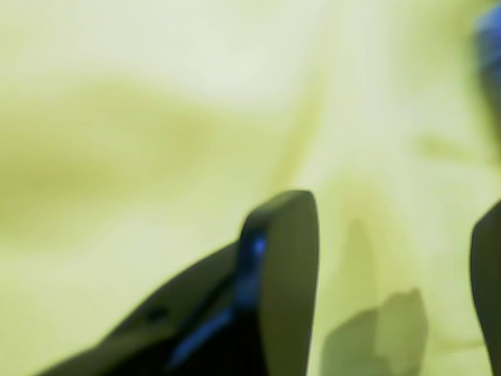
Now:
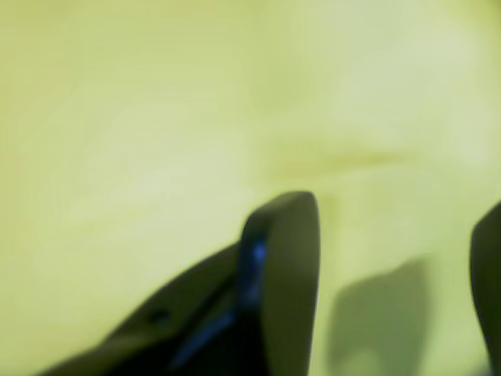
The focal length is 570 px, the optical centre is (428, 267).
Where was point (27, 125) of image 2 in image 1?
hidden
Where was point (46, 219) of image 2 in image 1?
out of view
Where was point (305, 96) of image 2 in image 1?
[424, 284]
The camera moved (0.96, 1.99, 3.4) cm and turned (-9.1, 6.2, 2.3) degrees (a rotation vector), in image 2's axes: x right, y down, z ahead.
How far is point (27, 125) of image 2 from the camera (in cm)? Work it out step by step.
Same point in image 1: hidden, so can't triangulate
Depth by eye ~ 11.3 cm
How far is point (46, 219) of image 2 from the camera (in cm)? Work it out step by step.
Same point in image 1: out of view, so can't triangulate
Depth by eye ~ 11.7 cm
